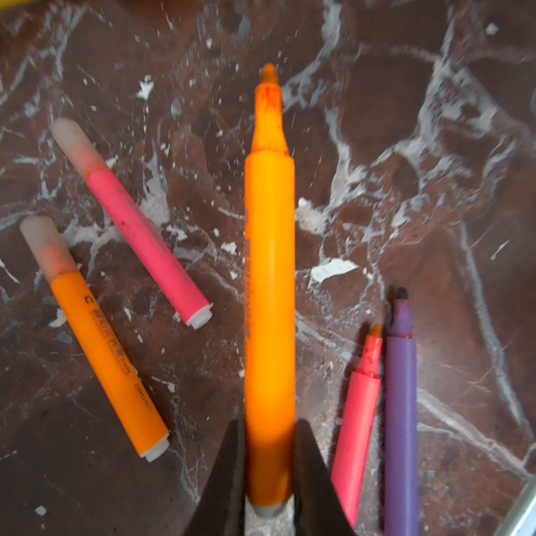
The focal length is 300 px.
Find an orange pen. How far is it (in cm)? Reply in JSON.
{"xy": [128, 397], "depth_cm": 14.9}
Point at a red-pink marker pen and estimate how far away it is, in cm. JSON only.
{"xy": [182, 293], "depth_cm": 15.8}
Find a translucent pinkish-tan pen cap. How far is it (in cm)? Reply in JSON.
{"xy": [48, 246], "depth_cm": 16.0}
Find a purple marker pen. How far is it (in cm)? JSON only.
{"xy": [399, 374], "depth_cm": 15.7}
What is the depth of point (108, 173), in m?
0.17
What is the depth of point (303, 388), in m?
0.17
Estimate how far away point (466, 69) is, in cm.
20.7
